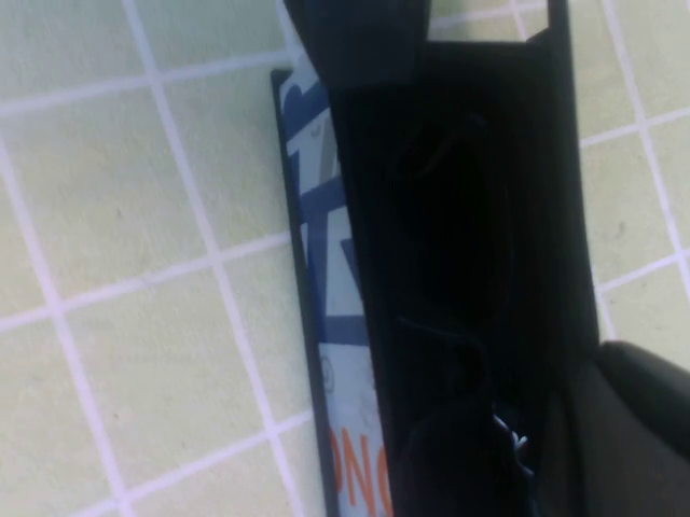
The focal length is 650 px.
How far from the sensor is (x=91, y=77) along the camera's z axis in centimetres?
16.6

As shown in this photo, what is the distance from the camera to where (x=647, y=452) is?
0.07 meters

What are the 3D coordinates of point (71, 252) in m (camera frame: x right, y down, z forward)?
(-0.066, -0.005, 0.161)

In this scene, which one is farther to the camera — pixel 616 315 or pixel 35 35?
pixel 616 315

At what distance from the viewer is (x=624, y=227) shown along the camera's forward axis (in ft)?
0.73

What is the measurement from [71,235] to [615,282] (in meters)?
0.17

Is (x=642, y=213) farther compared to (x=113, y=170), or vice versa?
(x=642, y=213)

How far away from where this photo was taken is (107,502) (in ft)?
0.52

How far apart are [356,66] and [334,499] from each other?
0.11 m

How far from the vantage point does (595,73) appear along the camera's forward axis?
0.22 meters

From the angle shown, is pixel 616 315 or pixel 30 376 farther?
pixel 616 315

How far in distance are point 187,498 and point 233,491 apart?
0.01 m

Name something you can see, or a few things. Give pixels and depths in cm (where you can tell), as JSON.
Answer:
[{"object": "case", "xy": [345, 324], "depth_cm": 15.7}, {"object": "glasses", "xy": [452, 345]}]

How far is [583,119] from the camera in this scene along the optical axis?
8.69 inches

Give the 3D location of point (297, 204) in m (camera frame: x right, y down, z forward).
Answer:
(-0.013, -0.019, 0.180)

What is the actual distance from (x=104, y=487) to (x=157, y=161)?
82 millimetres

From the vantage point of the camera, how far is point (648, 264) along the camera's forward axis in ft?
0.74

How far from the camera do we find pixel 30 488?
154 mm
